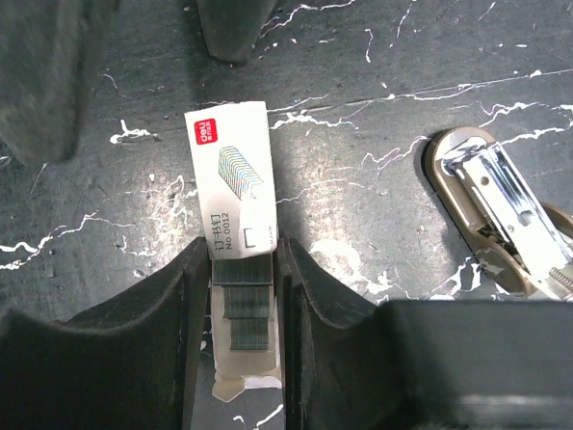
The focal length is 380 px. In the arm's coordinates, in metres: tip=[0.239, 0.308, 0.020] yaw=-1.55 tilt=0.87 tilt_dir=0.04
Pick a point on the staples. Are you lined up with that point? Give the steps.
Staples: at (231, 184)
Where the gripper would land if it went straight down: (244, 244)
Error right in the image ~ -0.004 m
Error up in the image ~ 0.022 m
Image right, in the arm's axes = (cos(yaw), sin(yaw)) = (cos(-1.55), sin(-1.55)) = (0.021, -1.000)
Image up, in the arm's axes = (-sin(yaw), cos(yaw)) = (1.000, 0.021)
Move = error right * image right + error up * image up = -0.004 * (0.021, -1.000) + 0.022 * (1.000, 0.021) = (0.022, 0.004) m
Target = tip + move = (0.239, 0.308) + (0.022, 0.004) = (0.261, 0.312) m
Distance to move = sqrt(0.022**2 + 0.004**2) = 0.022 m
Lined up (within 0.02 m)? 0.022 >= 0.02, so no
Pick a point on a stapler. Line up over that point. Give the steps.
Stapler: at (502, 212)
Where the gripper would land if it went straight down: (244, 244)
Error right in the image ~ 0.094 m
Error up in the image ~ 0.013 m
Image right, in the arm's axes = (cos(yaw), sin(yaw)) = (cos(-1.55), sin(-1.55)) = (0.021, -1.000)
Image up, in the arm's axes = (-sin(yaw), cos(yaw)) = (1.000, 0.021)
Move = error right * image right + error up * image up = 0.094 * (0.021, -1.000) + 0.013 * (1.000, 0.021) = (0.015, -0.094) m
Target = tip + move = (0.239, 0.308) + (0.015, -0.094) = (0.254, 0.214) m
Distance to move = sqrt(0.015**2 + (-0.094)**2) = 0.095 m
Lined up already (within 0.02 m)? 0.095 >= 0.02, so no
